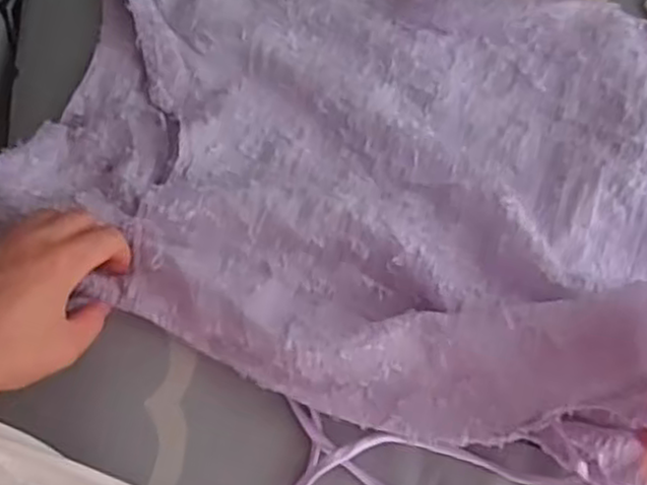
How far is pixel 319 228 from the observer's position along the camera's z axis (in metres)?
0.503

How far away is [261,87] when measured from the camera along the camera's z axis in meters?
0.577

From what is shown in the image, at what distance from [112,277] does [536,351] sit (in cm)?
28.2

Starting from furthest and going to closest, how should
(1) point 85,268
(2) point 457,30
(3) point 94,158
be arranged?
(2) point 457,30, (3) point 94,158, (1) point 85,268

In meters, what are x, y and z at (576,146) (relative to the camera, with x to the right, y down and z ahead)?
(0.188, -0.072, 0.559)

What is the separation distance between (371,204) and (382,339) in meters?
0.097

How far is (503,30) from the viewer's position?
59.1 cm

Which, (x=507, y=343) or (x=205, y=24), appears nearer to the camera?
(x=507, y=343)

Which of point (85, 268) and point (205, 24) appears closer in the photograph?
point (85, 268)

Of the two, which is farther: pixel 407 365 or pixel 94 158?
pixel 94 158

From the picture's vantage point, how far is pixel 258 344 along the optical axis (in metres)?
0.478

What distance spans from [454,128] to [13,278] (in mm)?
331

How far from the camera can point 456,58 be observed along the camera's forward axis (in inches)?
23.25

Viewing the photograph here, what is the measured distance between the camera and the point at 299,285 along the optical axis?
511mm

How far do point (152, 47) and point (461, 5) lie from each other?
243 millimetres

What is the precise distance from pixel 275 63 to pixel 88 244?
8.29 inches

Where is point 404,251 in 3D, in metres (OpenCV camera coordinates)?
(0.053, 0.005, 0.492)

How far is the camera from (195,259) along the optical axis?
1.674 feet

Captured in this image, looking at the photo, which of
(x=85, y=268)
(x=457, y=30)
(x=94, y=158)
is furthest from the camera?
(x=457, y=30)

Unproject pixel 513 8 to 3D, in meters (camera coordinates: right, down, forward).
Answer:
(0.147, -0.182, 0.582)

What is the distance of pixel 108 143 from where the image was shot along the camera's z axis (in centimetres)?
55.1

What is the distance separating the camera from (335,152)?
0.560 metres

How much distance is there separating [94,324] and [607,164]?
14.57 inches
